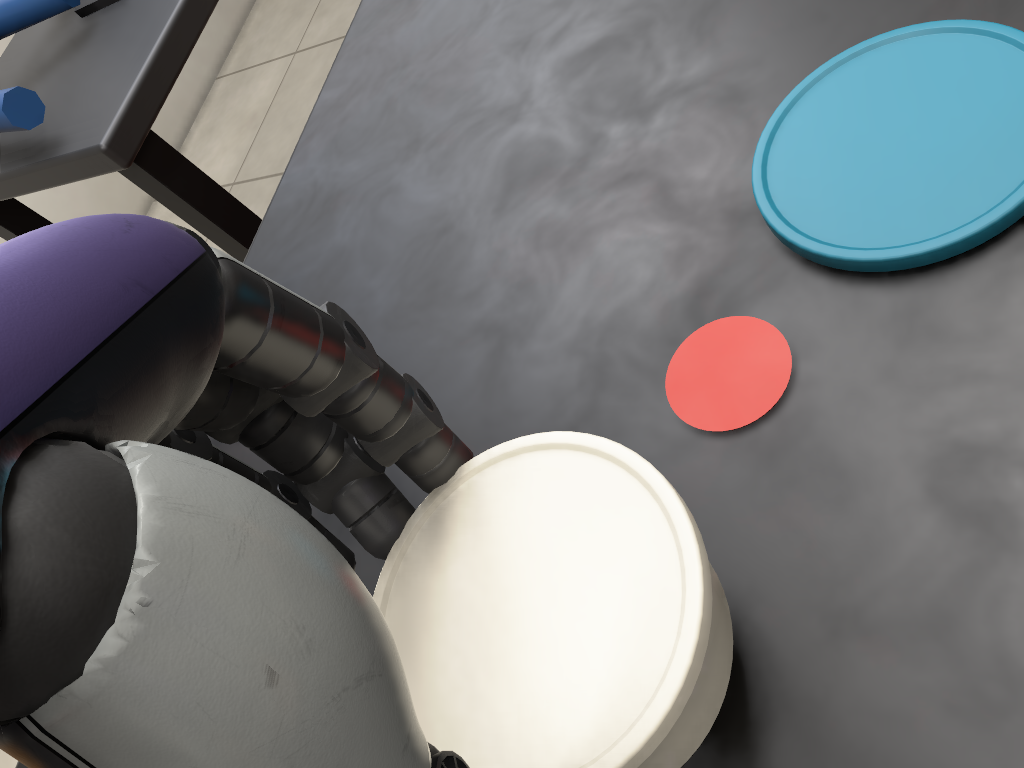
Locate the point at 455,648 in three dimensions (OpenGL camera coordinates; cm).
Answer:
(-1.9, -8.7, -28.9)

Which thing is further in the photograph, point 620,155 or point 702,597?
point 620,155

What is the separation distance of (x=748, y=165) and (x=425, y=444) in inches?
8.81

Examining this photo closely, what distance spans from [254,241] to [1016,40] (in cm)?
49.0

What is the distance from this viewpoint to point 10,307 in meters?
0.13

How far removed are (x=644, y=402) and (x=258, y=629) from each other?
28.7 centimetres

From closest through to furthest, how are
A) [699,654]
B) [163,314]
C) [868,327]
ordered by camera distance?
[163,314], [699,654], [868,327]

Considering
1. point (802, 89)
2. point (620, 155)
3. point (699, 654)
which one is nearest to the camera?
point (699, 654)

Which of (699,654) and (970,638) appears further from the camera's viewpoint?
(970,638)

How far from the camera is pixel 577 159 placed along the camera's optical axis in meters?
0.49

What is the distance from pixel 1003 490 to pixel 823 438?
0.212 ft

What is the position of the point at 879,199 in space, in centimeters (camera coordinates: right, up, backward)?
(15.4, 7.7, -36.7)

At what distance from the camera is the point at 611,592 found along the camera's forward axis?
27.0cm

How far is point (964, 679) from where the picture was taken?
0.915ft

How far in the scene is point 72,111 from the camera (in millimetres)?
1307

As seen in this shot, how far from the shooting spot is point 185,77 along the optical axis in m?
2.83

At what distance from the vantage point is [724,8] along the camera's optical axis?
0.49m

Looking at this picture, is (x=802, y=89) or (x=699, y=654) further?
(x=802, y=89)

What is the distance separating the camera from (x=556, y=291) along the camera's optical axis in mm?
455

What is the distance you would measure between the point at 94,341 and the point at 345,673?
0.220 ft

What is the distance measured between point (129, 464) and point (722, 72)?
1.368 feet

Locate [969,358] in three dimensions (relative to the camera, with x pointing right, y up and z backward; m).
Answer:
(0.170, 0.009, -0.325)

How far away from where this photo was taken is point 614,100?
0.50m
